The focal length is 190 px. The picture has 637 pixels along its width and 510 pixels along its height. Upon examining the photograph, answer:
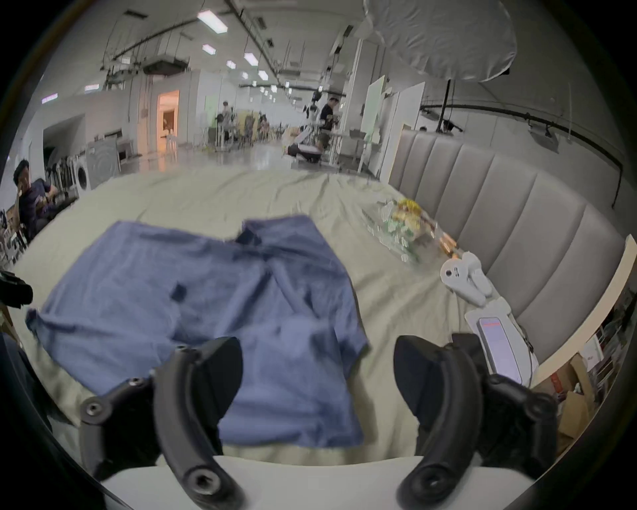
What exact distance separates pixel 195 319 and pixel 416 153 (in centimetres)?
99.1

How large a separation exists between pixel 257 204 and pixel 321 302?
15.09 inches

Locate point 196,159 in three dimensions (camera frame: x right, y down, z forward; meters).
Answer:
(-2.865, -2.230, 3.443)

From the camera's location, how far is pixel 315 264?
33.4cm

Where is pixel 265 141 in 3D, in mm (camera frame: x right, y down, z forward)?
(-1914, -4110, 5845)

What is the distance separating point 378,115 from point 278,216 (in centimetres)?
384.8

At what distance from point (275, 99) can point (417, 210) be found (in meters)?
7.146

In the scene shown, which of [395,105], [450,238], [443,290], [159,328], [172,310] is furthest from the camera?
[395,105]

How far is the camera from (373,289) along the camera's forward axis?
32.5 cm

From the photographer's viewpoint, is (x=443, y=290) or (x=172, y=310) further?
(x=443, y=290)

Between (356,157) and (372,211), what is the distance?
4.967 meters

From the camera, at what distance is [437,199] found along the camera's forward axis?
0.623 metres

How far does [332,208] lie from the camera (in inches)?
22.94

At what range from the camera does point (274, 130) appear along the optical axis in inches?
224.16

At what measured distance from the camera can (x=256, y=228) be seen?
40.6cm

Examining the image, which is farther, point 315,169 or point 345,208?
point 315,169

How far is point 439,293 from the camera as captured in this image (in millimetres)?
337

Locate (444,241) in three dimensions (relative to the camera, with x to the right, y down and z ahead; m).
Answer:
(0.394, -0.044, 0.509)

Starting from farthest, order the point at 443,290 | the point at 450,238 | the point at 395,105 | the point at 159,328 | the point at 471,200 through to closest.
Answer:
the point at 395,105 > the point at 450,238 > the point at 471,200 > the point at 443,290 > the point at 159,328

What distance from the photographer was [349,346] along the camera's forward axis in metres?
0.225

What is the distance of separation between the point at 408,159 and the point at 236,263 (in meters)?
0.912

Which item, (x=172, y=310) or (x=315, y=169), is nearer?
(x=172, y=310)

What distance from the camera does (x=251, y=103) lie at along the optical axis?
4926 mm
